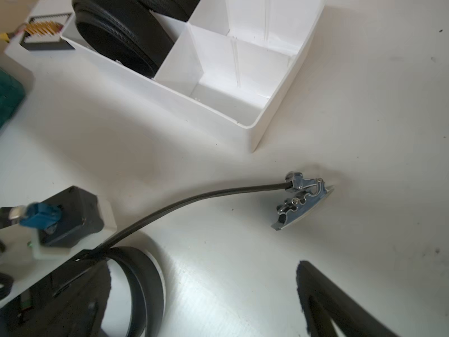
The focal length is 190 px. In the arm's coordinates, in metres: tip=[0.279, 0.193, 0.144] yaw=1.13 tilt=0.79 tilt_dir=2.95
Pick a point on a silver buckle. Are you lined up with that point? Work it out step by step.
Silver buckle: at (300, 201)
Where the gripper would land if it went straight down: (227, 248)
Gap right in the picture ≈ 0.085 m
Gap up in the picture ≈ 0.048 m
Picture right, in the arm's axes = (cos(yaw), sin(yaw)) = (cos(1.13), sin(1.13)) = (0.427, 0.904)
Picture up, in the arm's axes = (-sin(yaw), cos(yaw)) = (-0.904, 0.427)
Move = gap right · picture right + gap up · picture up = 0.085 · (0.427, 0.904) + 0.048 · (-0.904, 0.427) = (-0.007, 0.097) m
New position = tip + move = (0.279, 0.193) + (-0.007, 0.097) = (0.272, 0.290) m
Distance to move = √((-0.007)² + 0.097²) = 0.097 m
Lined up (within 0.02 m)? 0.097 ≥ 0.02, so no
